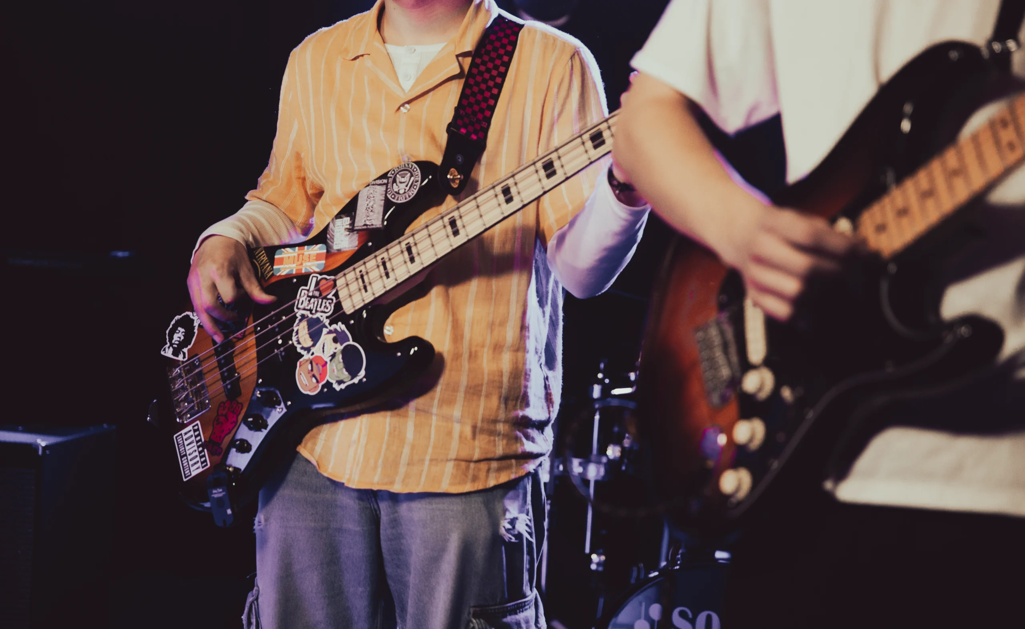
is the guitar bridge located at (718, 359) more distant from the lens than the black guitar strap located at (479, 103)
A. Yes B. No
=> B
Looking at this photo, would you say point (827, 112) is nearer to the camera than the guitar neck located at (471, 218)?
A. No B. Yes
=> B
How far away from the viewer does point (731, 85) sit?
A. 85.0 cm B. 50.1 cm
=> A
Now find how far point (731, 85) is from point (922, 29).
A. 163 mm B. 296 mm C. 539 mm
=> A
